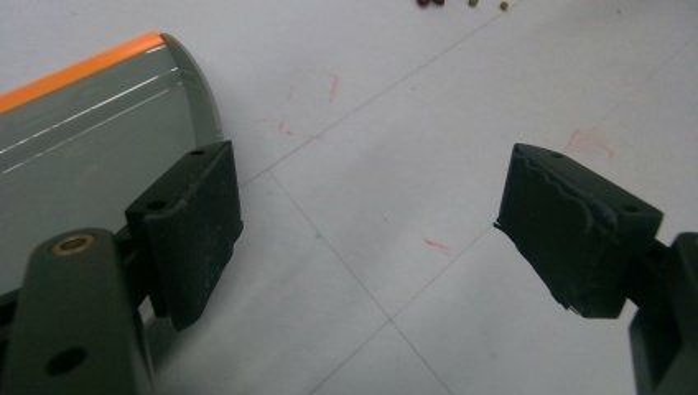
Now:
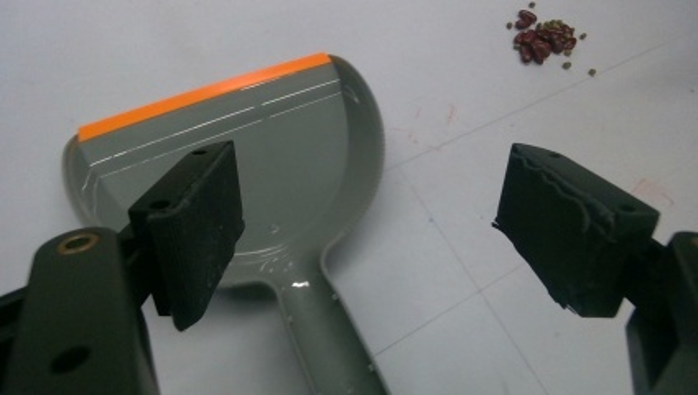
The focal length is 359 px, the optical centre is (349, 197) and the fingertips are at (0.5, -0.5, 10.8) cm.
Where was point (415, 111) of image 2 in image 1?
[287, 91]
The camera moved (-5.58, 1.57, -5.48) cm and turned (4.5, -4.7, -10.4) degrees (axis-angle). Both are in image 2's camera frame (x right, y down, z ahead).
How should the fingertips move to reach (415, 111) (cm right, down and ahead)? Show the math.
In image 1: (287, 91)
Lens distortion: small
Without the rotation = (287, 91) rotated by (-4.5, 4.7, 10.4) degrees = (335, 115)
Disparity in x = 335 - 415 = -80 px
Pixels from centre = 335 - 349 = -14 px
Depth = (focal length · move right - pixels from centre · move ahead) / disparity = (359 · (-5.58) - (-14) · (-5.48)) / (-80) = (-2003.22 - 76.72) / (-80) = -2079.94 / (-80) = 26.0 cm
Right of the camera = (x - centre x) · depth / focal length = (415 - 349) · 26.0 / 359 = 4.8 cm
Down from the camera = (y - centre y) · depth / focal length = (111 - 197) · 26.0 / 359 = -6.2 cm
From the fingertips = (right, down, depth) - fingertips = (4.8, -6.2, 26.0) - (0.5, -0.5, 10.8) = (4.3, -5.7, 15.2) cm
Between the fingers? no
